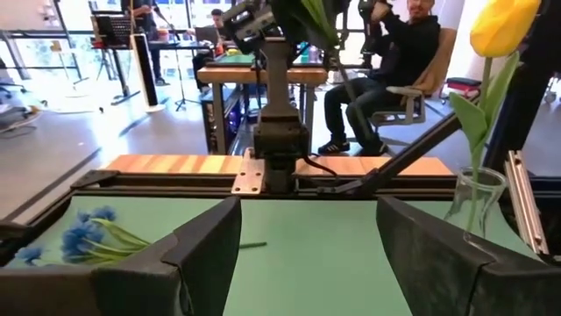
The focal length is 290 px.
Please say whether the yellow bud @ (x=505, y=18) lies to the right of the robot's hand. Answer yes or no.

Yes.

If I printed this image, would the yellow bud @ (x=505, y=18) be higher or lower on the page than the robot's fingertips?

The yellow bud @ (x=505, y=18) is higher in the image.

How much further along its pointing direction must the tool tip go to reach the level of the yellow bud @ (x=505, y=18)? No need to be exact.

Close to 4in.

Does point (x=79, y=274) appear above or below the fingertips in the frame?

In the frame, point (x=79, y=274) is below the fingertips.

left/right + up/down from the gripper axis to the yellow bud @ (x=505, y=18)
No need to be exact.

It's 5in to the right and 3in up in the gripper's frame.

